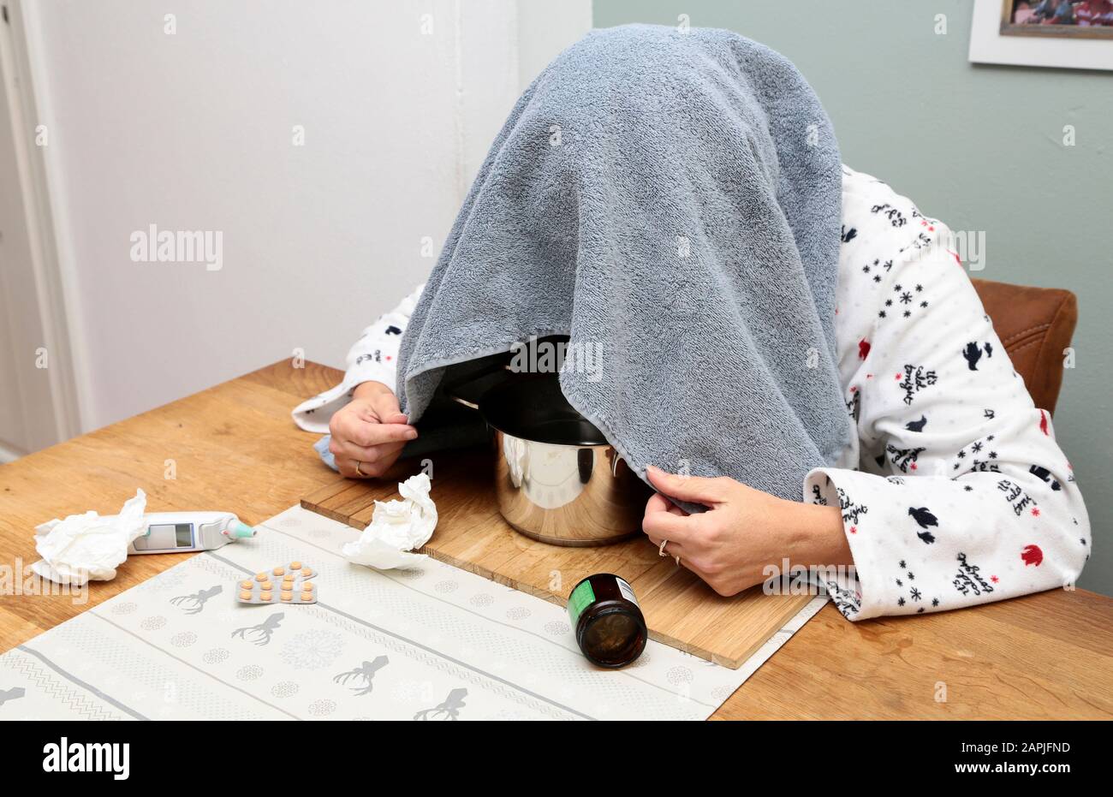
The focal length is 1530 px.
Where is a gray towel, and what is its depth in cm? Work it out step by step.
Position in the image: (659, 255)
Opposite edges: (572, 48), (763, 489)
Span in pixels = sqrt((763 - 572)^2 + (489 - 48)^2) = 481 px
Physical span ≈ 49.4 cm
Distance = focal length * physical span / span in pixels = 1530 * 49.4 / 481 = 157.1 cm
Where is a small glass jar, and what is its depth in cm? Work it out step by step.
Position in the image: (607, 620)
Opposite edges: (590, 575), (623, 666)
Span in pixels = sqrt((623 - 590)^2 + (666 - 575)^2) = 97 px
Physical span ≈ 9.0 cm
Distance = focal length * physical span / span in pixels = 1530 * 9.0 / 97 = 142.0 cm
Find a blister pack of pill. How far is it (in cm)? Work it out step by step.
Position in the image: (279, 585)
Opposite edges: (236, 590), (312, 582)
Span in pixels = sqrt((312 - 236)^2 + (590 - 582)^2) = 76 px
Physical span ≈ 7.8 cm
Distance = focal length * physical span / span in pixels = 1530 * 7.8 / 76 = 157.0 cm
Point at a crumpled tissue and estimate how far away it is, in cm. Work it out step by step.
Position in the image: (88, 544)
Opposite edges: (32, 570), (143, 518)
Span in pixels = sqrt((143 - 32)^2 + (570 - 518)^2) = 123 px
Physical span ≈ 12.6 cm
Distance = focal length * physical span / span in pixels = 1530 * 12.6 / 123 = 156.7 cm
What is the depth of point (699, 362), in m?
1.544
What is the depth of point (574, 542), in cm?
162.5
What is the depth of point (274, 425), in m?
1.932
